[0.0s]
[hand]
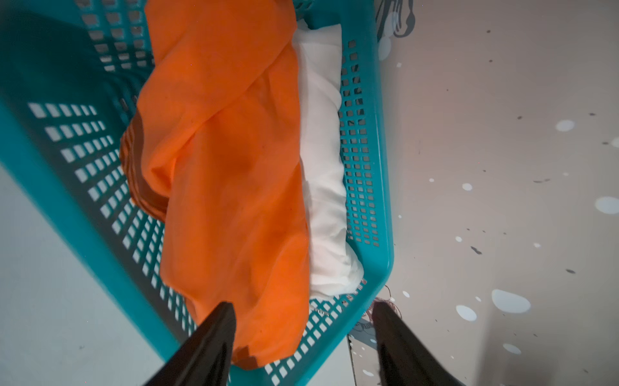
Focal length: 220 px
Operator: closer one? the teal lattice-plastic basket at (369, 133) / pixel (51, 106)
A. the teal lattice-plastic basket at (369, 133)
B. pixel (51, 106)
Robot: B
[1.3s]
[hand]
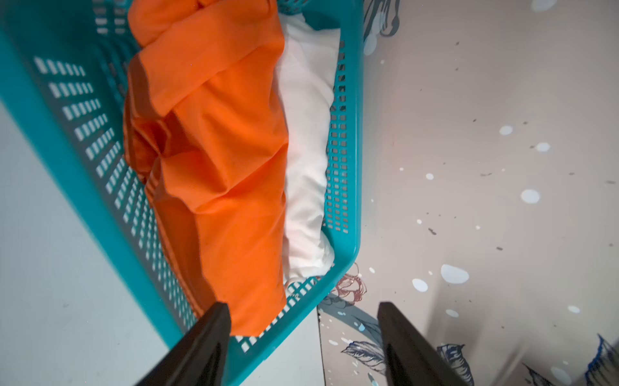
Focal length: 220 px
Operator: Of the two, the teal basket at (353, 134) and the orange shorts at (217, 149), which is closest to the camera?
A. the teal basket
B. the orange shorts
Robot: B
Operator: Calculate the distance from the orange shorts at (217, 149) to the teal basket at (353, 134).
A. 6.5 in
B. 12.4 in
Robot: A
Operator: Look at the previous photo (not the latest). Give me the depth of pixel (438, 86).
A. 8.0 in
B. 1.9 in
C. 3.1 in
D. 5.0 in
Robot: A
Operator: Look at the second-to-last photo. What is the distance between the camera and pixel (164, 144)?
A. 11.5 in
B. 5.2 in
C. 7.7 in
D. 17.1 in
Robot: B
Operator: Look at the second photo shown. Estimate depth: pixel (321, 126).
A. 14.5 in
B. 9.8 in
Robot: B
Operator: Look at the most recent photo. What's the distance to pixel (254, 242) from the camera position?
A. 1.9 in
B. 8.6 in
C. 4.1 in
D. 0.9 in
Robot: B
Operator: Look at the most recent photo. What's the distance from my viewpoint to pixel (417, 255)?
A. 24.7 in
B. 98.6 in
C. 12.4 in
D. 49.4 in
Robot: C
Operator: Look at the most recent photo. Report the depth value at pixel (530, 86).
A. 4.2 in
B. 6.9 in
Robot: B
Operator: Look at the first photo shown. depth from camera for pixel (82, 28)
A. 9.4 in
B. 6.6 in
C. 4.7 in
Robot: C
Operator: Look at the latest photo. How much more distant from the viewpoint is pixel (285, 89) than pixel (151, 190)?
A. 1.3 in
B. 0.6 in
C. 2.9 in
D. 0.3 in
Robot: A
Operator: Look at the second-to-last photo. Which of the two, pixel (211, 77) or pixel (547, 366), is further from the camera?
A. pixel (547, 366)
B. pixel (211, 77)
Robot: A
